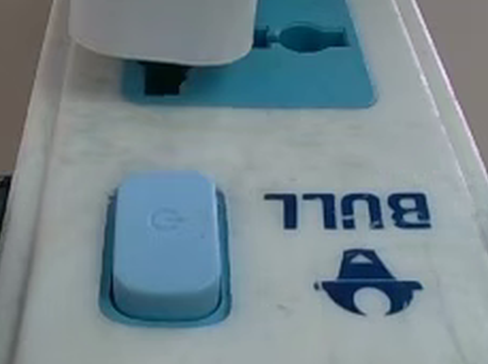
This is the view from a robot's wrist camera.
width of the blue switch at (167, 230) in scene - 0.01 meters.
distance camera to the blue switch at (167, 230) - 0.09 meters.
